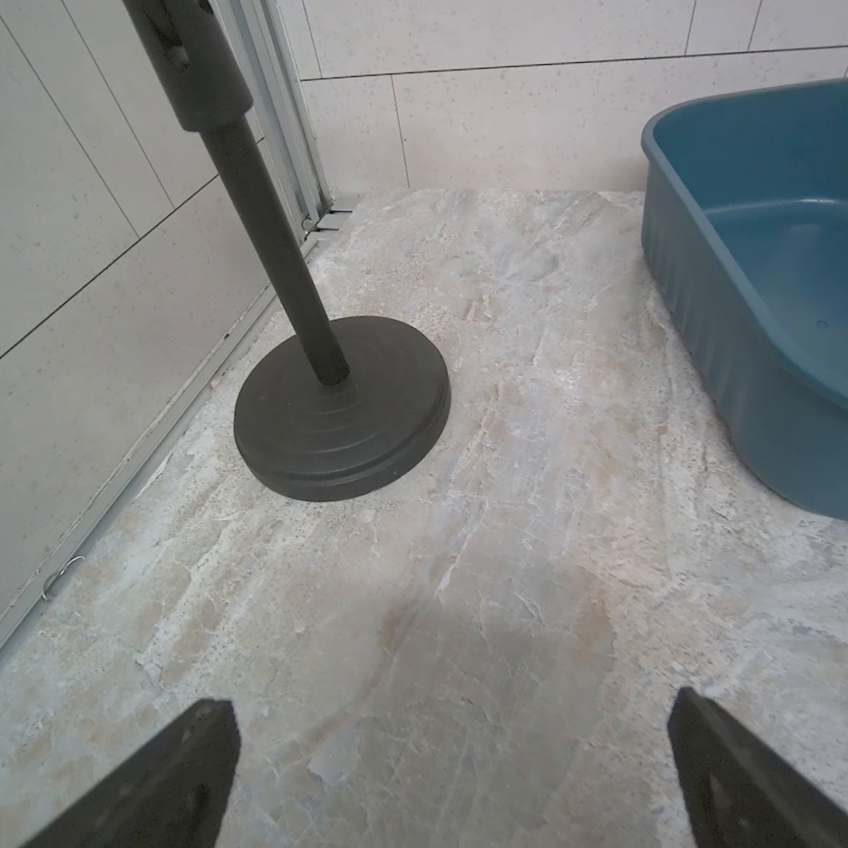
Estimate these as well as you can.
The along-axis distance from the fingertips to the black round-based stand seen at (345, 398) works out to 15.0cm.
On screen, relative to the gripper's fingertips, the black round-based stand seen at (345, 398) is higher.
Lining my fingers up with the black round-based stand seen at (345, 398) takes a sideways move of 5.3cm left.
